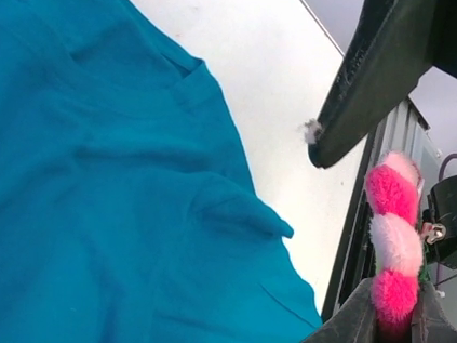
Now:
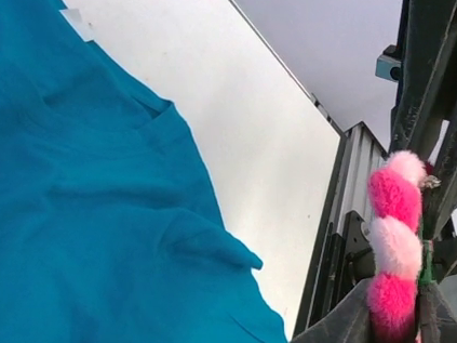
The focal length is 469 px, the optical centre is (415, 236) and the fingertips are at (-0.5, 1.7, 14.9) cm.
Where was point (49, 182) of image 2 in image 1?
[76, 142]
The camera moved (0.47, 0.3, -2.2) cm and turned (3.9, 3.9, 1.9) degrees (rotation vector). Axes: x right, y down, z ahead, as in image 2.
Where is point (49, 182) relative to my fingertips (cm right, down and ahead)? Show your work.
Match in image 1: (76, 142)
Lens distortion: small
Corrected for the turn = (76, 142) rotated by (-3.9, -3.9, -1.9) degrees = (26, 183)
Shift in x = 26 - 49 = -23 px
Pixels from centre = 26 - 415 = -389 px
Depth = (focal length * move right - pixels from centre * move ahead) / shift = (469 * 0.47 - (-389) * (-2.2)) / (-23) = (220.43 - 855.8) / (-23) = -635.37 / (-23) = 27.6 cm
Right of the camera ≈ -21.9 cm
Down from the camera ≈ -3.2 cm
From the fingertips = (right, down, depth) - fingertips = (-21.9, -3.2, 27.6) - (-0.5, 1.7, 14.9) = (-21.4, -4.9, 12.7) cm
Between the fingers? no
